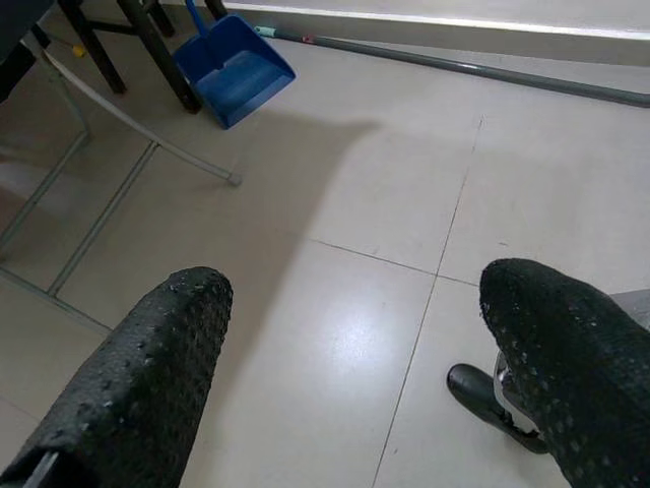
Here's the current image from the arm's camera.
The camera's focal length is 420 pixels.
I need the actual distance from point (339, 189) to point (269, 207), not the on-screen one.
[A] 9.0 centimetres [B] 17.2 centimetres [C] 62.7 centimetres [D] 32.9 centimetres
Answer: B
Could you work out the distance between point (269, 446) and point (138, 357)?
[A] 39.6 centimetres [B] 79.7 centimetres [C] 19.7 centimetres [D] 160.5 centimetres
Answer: B
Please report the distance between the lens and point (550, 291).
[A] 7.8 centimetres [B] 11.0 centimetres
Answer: A
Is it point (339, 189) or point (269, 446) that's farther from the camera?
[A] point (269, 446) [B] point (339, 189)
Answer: B
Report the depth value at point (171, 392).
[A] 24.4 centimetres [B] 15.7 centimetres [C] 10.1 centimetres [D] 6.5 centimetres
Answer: D
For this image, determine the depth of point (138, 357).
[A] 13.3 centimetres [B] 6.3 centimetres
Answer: B
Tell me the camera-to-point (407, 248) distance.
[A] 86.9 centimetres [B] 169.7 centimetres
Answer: A
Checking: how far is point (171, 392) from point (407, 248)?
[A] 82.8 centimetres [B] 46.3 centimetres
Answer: A
